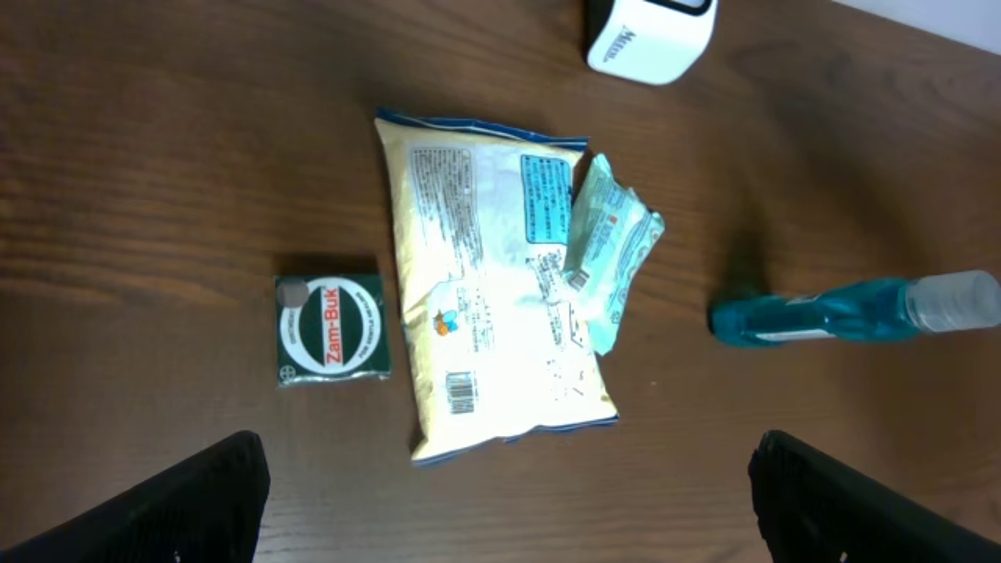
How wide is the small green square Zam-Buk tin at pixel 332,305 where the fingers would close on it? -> It measures about 5.9 cm.
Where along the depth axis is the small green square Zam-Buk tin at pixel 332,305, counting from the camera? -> It's roughly 29.4 cm from the lens.
